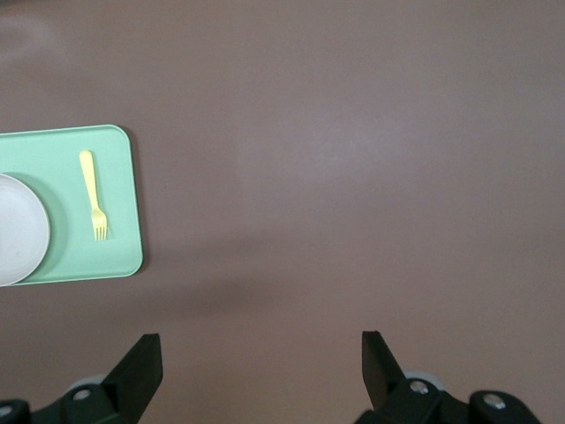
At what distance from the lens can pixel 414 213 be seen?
0.596 metres

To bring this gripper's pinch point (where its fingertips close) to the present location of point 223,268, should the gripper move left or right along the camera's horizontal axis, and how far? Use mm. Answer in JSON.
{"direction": "left", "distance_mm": 97}

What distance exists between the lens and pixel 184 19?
22.47 inches

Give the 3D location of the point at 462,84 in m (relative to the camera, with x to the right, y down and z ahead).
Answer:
(0.302, -0.219, 0.576)

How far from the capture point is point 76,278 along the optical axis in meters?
0.609

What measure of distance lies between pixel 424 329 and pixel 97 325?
1.948ft

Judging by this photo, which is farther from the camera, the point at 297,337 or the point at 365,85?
the point at 297,337

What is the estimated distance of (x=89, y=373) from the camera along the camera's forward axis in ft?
2.056

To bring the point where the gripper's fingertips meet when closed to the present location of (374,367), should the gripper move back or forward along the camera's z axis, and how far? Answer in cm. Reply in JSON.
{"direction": "back", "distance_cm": 3.8}

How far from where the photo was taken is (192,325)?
0.617 meters

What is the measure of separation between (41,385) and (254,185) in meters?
0.545

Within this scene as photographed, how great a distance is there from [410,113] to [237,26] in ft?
1.076

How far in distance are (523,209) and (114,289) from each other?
741mm

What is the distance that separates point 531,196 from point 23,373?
3.185 ft

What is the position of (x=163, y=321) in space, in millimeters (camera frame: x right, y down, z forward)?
(-219, 197, 617)

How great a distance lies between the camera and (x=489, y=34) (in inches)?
22.38

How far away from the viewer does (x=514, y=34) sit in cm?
56.8

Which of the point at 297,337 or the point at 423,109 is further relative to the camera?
the point at 297,337

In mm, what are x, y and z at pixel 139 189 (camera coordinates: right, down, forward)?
(-254, -42, 596)

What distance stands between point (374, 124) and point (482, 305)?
376 millimetres

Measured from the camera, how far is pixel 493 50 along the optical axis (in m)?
0.571

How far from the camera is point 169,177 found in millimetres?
594

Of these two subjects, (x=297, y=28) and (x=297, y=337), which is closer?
(x=297, y=28)

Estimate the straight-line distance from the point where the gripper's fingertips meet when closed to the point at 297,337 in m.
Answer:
0.484

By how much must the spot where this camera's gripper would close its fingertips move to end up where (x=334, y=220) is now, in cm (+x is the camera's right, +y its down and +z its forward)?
(9.7, -4.8, 43.4)
